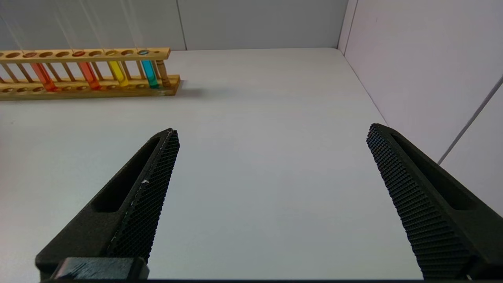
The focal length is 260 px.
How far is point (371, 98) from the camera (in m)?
0.52
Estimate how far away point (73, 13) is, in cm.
63.1
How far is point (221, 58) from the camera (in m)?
0.68
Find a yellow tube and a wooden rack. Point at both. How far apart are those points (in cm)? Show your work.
Yellow tube: at (114, 65), depth ≈ 50.4 cm
Wooden rack: at (20, 89), depth ≈ 49.5 cm
Gap across the image ≈ 18.6 cm
Depth gap = 50.4 − 49.5 = 0.9 cm
Total distance = √(gap across the image² + depth gap²) = √(18.6² + 0.9²) = 18.6 cm
